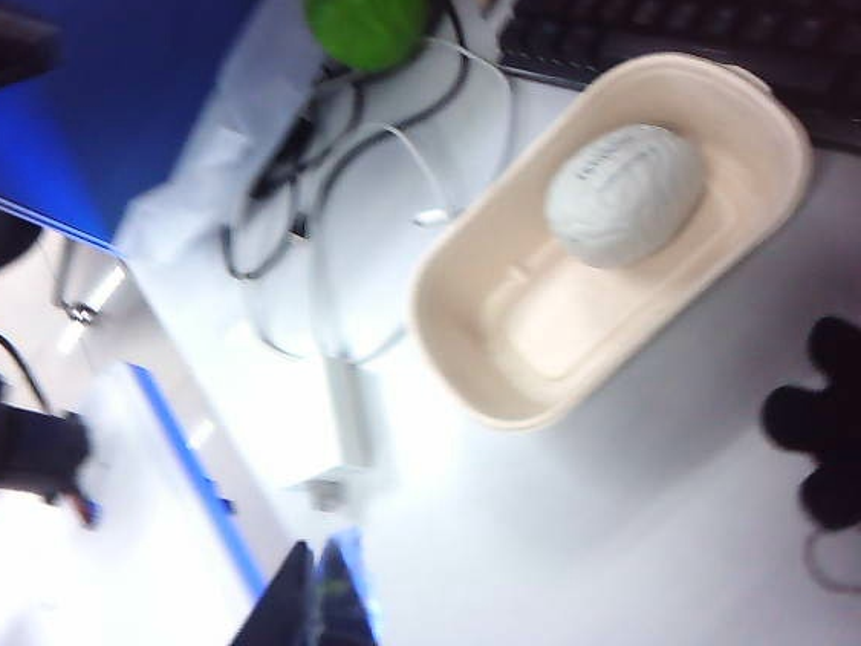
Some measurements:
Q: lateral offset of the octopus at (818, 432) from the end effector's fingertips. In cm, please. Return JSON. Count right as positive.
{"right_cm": 15.0}
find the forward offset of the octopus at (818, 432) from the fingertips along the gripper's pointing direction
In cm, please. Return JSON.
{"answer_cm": 10.9}
